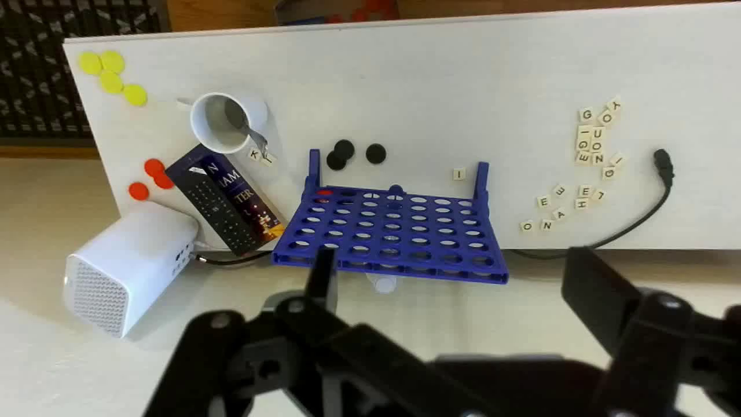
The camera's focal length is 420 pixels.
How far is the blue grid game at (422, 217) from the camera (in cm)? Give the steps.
Physical size ≈ 25.8 cm
Edges: (297, 208), (491, 223)
Size in pixels = √((491 - 297)² + (223 - 208)²) = 195 px
Distance from the camera = focal length × physical size / size in pixels = 420 × 25.8 / 195 = 55.6 cm
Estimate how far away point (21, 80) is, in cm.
136.5
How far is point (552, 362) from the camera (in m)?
0.096
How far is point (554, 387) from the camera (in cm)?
8.8
